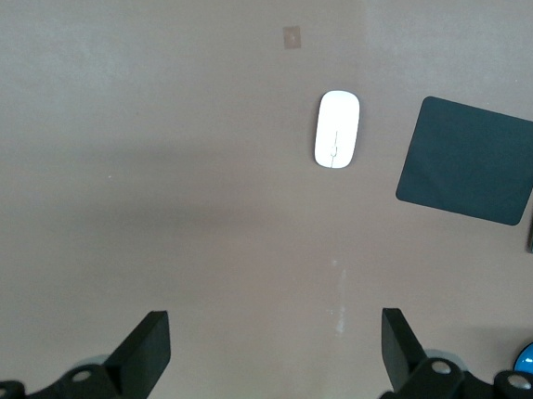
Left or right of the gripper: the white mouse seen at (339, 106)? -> Right.
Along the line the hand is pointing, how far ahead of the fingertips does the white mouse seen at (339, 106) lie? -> Roughly 14.5 in.
